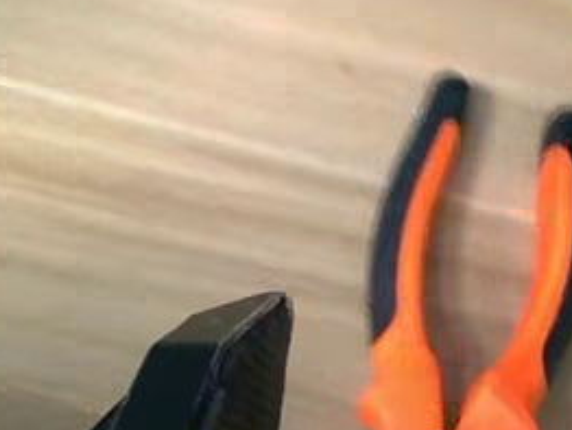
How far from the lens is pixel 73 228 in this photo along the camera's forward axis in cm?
22.7

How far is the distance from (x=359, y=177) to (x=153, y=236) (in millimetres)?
55

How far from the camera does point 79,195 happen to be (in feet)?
0.760

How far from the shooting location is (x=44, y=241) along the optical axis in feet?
0.739

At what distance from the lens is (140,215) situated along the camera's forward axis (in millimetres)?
228

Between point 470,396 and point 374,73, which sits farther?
point 374,73

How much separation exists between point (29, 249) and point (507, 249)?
0.120 meters

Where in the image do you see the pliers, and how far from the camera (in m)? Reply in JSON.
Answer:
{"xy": [402, 380], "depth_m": 0.187}

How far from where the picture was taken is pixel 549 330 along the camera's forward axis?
0.639 feet

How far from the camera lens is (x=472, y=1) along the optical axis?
10.22 inches

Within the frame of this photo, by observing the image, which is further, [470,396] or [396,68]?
[396,68]

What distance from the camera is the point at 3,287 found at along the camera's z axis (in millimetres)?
219

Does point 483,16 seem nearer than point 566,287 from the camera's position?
No

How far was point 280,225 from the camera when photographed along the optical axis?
0.224 metres

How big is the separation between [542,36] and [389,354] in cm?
11.7

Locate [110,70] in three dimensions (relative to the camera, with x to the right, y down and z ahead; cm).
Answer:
(-4.8, -4.0, 25.1)

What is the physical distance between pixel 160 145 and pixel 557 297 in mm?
112

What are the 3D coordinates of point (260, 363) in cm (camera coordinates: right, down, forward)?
(-0.2, 1.5, 8.7)
